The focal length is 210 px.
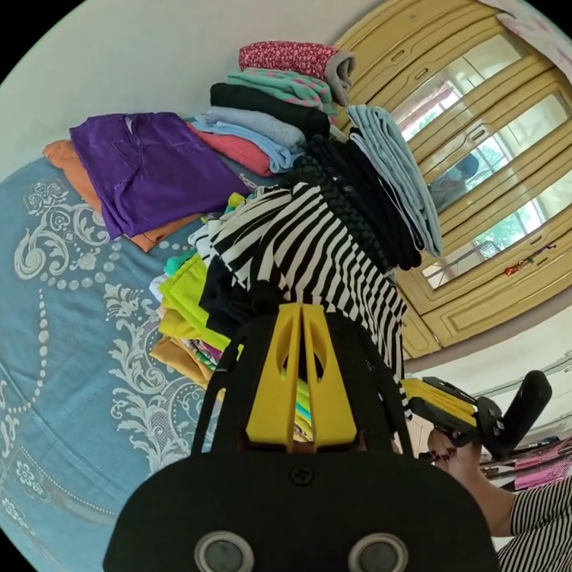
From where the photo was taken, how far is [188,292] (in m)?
0.357

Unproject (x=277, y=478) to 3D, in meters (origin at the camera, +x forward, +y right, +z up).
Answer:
(0.041, -0.003, -0.049)

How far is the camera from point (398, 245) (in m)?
0.708

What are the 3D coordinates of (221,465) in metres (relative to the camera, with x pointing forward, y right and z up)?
(0.044, -0.019, -0.049)

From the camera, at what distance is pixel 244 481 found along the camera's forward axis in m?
0.040

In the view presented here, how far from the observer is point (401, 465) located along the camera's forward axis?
4.0 centimetres

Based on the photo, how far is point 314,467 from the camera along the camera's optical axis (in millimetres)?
43

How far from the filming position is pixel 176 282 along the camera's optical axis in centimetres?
36.0

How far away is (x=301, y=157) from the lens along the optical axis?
860mm

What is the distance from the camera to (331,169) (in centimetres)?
75.4

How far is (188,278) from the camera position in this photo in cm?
36.8
